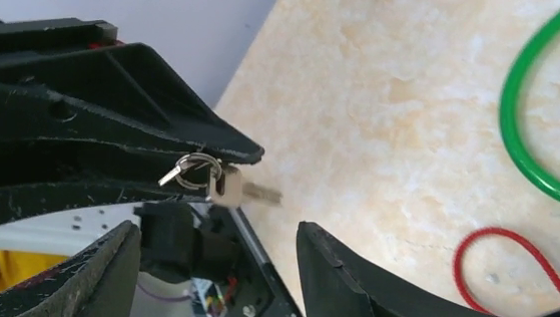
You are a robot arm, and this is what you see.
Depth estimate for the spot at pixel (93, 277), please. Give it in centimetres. 9.1 cm.
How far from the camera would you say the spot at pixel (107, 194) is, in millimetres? 172 mm.
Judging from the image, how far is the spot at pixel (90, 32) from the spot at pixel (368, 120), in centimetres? 34.0 cm.
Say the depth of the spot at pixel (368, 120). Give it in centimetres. 47.8 cm.
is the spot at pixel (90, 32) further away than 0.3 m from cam Nope.
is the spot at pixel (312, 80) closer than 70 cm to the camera Yep.
